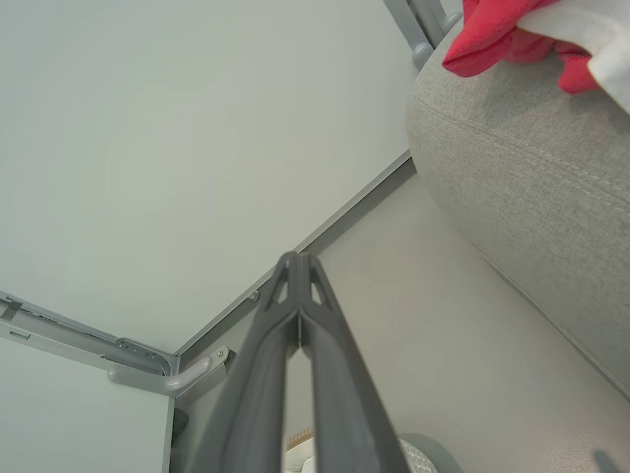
Q1. depth of the point at column 482, row 450
Tell me briefly.
A1. 16.4 in, roughly.

Q2. What distance separates the point at column 7, row 375 from the camera? Tell me briefly.
A2. 21.0 in or so.

Q3. Tell me which of the point at column 252, row 292 and the point at column 35, row 128 is more distant from the lens. Tell me briefly.
A3. It would be the point at column 252, row 292.

Q4. How far into the scene is the point at column 414, row 218, counting from the camera? Tell me briefly.
A4. I'd estimate 27.1 in.

Q5. Hey, which is nearer the camera, the point at column 296, row 221 or the point at column 615, row 46? Tell me briefly.
A5. That's the point at column 615, row 46.

Q6. Quick check: how far is the point at column 414, row 218 from the point at column 35, row 128? Tell me briefly.
A6. roughly 28.1 in

Q7. How far do you reckon the point at column 7, row 375 is from the point at column 296, row 221? Tell me briefly.
A7. Just about 25.0 in.

Q8. distance from the point at column 252, row 292 to the point at column 615, row 46? Tell me briefly.
A8. Around 30.6 in, point to point.

